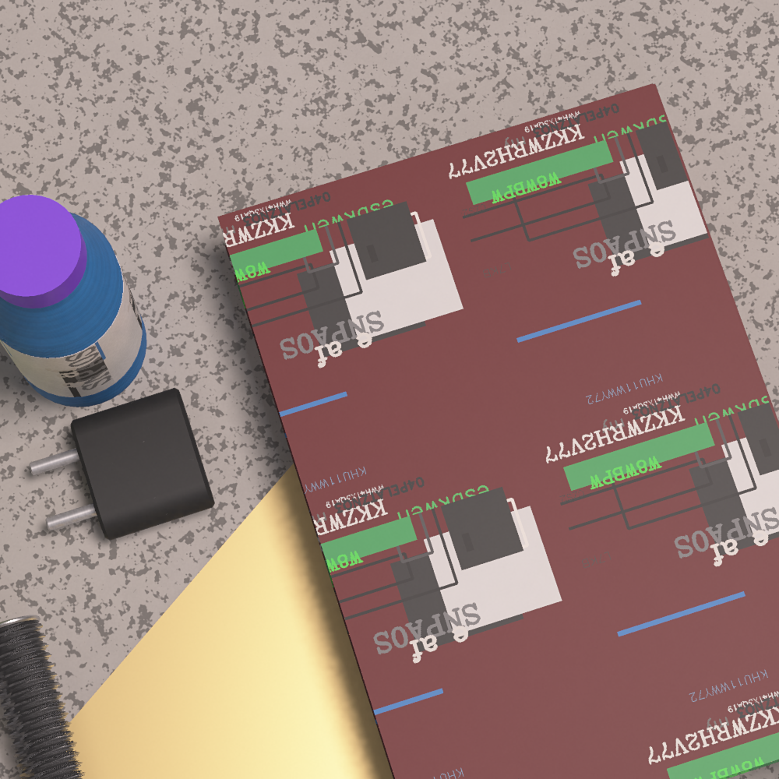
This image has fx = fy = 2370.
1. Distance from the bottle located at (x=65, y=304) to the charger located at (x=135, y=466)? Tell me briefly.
Just about 0.086m.
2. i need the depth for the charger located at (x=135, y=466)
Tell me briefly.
Approximately 0.754m.
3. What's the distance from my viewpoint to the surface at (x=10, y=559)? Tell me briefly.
It's 0.764m away.
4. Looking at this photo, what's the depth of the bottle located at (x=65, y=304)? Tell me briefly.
The bottle located at (x=65, y=304) sits about 0.685m away.
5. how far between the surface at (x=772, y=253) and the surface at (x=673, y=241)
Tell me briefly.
Close to 0.050m.
